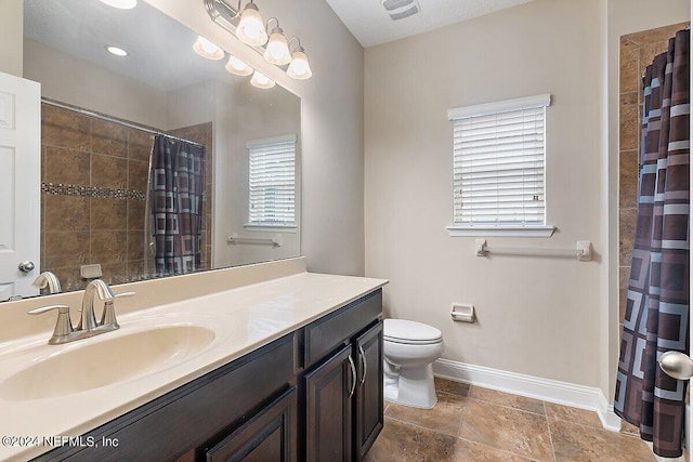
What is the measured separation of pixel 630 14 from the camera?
174 centimetres

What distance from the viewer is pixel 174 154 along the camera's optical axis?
121 centimetres

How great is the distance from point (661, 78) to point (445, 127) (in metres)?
1.17

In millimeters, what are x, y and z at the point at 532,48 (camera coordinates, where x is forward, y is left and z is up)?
(2127, -1232, 1215)

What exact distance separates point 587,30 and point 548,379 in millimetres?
2228

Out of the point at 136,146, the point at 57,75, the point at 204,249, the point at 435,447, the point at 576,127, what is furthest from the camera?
the point at 576,127

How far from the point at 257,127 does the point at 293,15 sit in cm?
72

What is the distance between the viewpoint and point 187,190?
129 cm

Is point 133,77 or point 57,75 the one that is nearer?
point 57,75

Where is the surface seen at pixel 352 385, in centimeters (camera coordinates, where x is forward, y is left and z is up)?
(129, -2, -63)

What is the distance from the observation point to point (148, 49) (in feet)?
3.75

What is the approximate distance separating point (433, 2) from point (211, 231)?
6.64ft

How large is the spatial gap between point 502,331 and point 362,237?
1228 mm

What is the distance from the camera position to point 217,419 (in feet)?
2.30

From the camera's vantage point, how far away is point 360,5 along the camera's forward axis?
7.02 feet

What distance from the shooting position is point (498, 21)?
221cm

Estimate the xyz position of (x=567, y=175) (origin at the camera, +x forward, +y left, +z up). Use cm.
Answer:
(204, -141, 35)

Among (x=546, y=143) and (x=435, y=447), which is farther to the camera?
(x=546, y=143)

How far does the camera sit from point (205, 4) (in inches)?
51.6

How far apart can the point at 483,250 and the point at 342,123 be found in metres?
1.35

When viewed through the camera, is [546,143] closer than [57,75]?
No

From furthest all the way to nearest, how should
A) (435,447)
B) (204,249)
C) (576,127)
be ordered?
(576,127) → (435,447) → (204,249)

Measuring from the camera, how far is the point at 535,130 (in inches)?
83.7
